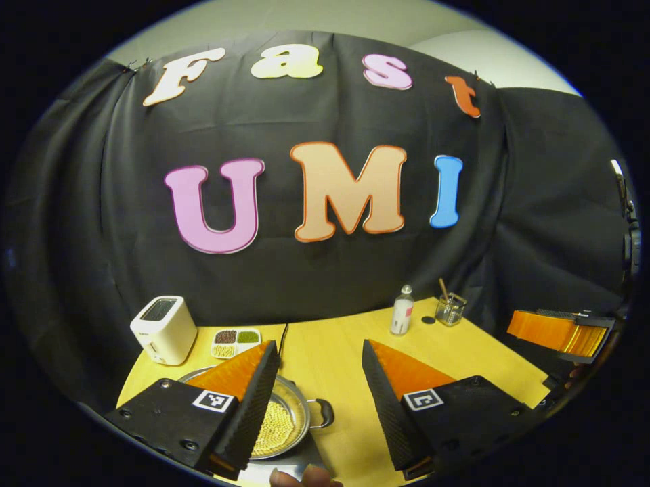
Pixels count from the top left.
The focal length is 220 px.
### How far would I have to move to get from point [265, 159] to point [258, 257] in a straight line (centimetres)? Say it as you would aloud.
thirty-two centimetres

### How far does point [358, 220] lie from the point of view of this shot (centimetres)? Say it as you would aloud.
sixty centimetres

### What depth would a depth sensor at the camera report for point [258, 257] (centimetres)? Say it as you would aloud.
sixty-one centimetres

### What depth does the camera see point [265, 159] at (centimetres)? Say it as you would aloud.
fifty-two centimetres

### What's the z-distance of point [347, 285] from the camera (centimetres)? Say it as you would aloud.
sixty-eight centimetres

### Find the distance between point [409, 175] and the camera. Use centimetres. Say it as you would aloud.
fifty-nine centimetres

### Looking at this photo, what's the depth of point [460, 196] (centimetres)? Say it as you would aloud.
sixty-four centimetres

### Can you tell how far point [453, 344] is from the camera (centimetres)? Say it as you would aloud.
fifty-three centimetres

